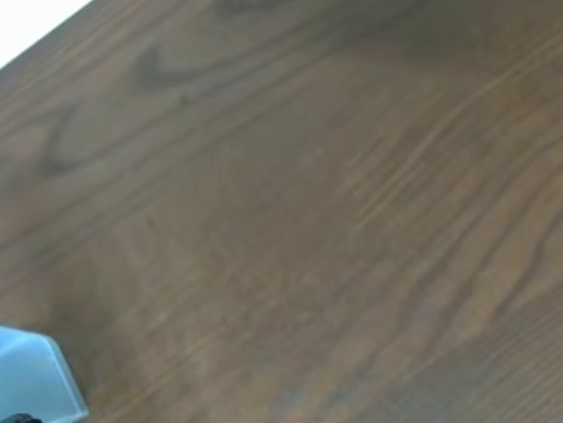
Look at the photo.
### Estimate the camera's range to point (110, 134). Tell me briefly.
0.455 meters from the camera.

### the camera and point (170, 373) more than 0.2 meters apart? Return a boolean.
true

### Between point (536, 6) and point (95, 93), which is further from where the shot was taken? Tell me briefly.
It's point (95, 93).

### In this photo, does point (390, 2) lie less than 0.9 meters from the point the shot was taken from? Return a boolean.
true

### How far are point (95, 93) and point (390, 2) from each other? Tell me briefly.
I'd say 0.217 meters.

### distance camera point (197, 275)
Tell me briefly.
0.412 meters, roughly.

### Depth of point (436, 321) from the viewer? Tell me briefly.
I'd estimate 0.359 meters.

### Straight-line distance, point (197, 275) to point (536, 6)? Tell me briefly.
Straight line: 0.274 meters.

